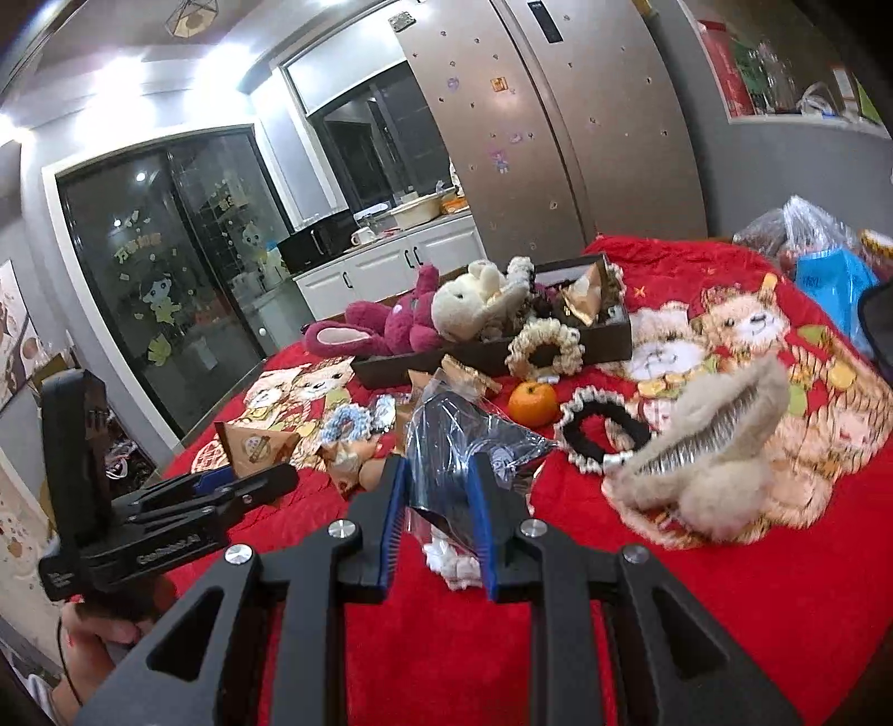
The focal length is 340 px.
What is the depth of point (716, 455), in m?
0.13
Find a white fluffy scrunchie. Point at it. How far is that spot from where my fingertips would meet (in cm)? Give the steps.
Where the fingertips would meet: at (440, 467), depth ~ 12.9 cm
White fluffy scrunchie: at (537, 334), depth ~ 28.6 cm
Ahead = object depth - fingertip depth = 28.6 - 12.9 = 15.7 cm
Right of the fingertips ~ 8.5 cm
Down from the fingertips ~ -7.0 cm
Total distance = sqrt(ahead**2 + right**2 + down**2) = sqrt(15.7**2 + 8.5**2 + (-7.0)**2) = 19.2 cm
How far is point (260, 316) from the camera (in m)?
1.99
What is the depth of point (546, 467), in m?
0.23
